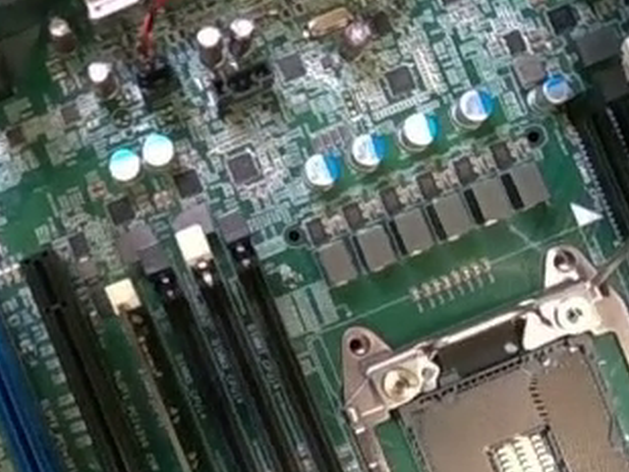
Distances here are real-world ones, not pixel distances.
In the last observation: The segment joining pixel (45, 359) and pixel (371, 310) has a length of 8.6 centimeters.
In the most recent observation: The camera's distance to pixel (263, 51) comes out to 21.5 centimeters.
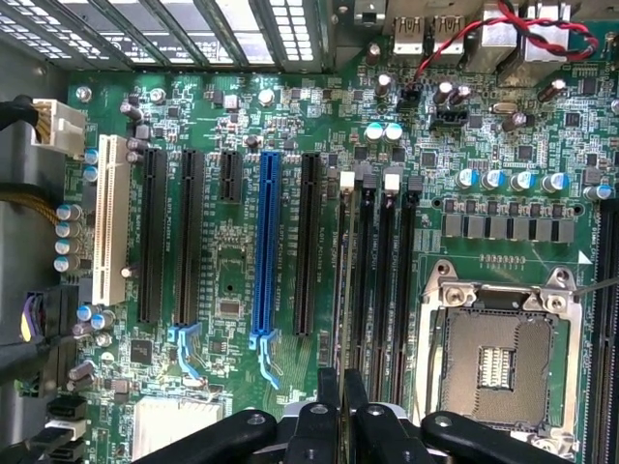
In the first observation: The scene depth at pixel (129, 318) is 20.0 centimeters.
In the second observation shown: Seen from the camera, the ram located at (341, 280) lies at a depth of 19.3 centimeters.
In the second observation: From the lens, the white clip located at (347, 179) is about 17.5 centimeters away.
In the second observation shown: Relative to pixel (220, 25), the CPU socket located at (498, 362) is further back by 3.2 centimeters.
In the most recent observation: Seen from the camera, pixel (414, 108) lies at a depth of 19.0 centimeters.
